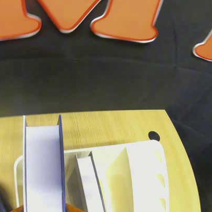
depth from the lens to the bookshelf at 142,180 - 38.3 centimetres
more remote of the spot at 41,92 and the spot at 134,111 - the spot at 134,111
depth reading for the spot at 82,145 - 55.9 centimetres
